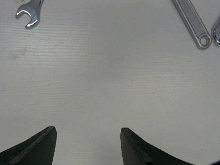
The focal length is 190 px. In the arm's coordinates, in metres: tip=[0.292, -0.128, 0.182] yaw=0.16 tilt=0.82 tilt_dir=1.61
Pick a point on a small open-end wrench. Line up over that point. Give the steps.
Small open-end wrench: pixel (32, 12)
Going straight down, the gripper lands at: (79, 113)
Gap right in the picture ≈ -0.075 m
Gap up in the picture ≈ 0.162 m
Picture right, in the arm's axes = (cos(yaw), sin(yaw)) = (cos(0.16), sin(0.16)) = (0.987, 0.159)
Picture up, in the arm's axes = (-sin(yaw), cos(yaw)) = (-0.159, 0.987)
Move = gap right × picture right + gap up × picture up = -0.075 × (0.987, 0.159) + 0.162 × (-0.159, 0.987) = (-0.100, 0.148) m
New position = tip + move = (0.292, -0.128) + (-0.100, 0.148) = (0.192, 0.020) m
Distance to move = √((-0.100)² + 0.148²) = 0.179 m
Lined up before moving (within 0.02 m)? 0.179 ≥ 0.02, so no
